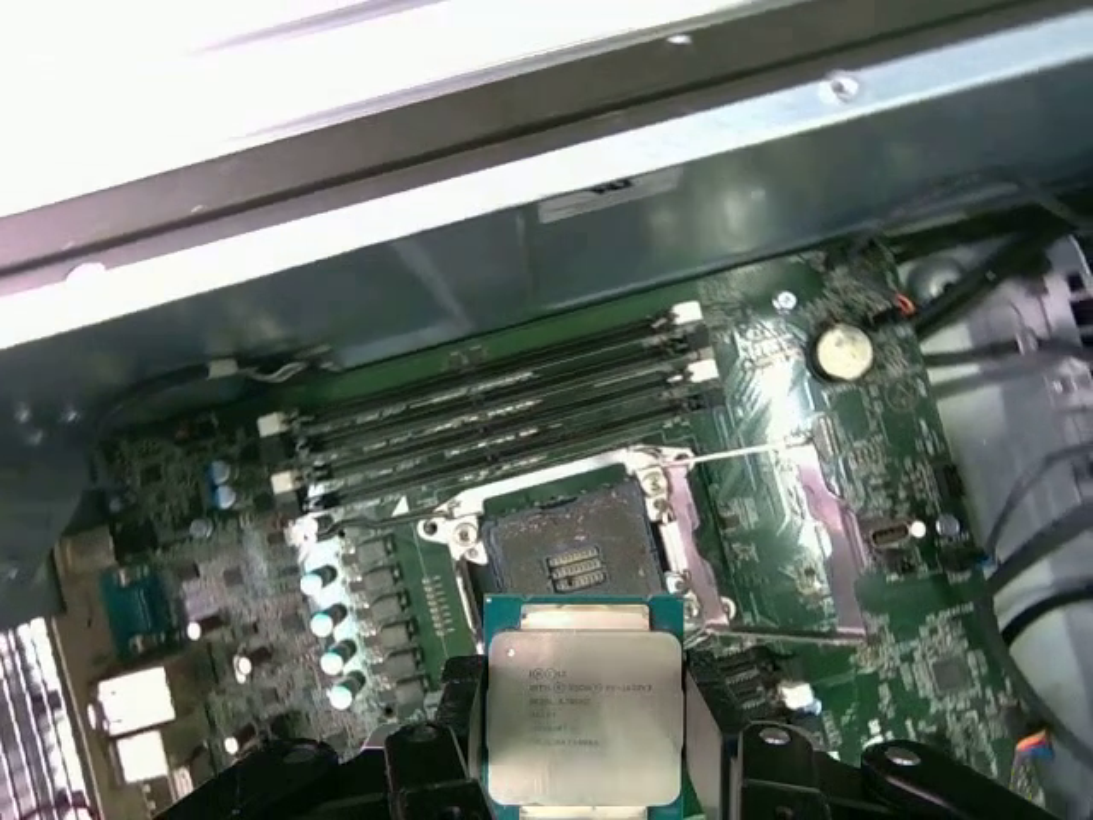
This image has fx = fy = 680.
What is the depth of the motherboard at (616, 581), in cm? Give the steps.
Actual size ≈ 28.1 cm
Opposite edges: (209, 674), (962, 503)
Size in pixels = √((962 - 209)² + (674 - 503)²) = 772 px
Depth = focal length × actual size / size in pixels = 680 × 28.1 / 772 = 24.8 cm
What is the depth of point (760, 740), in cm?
10.8
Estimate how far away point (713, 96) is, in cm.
9.8
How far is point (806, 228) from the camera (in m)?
0.223
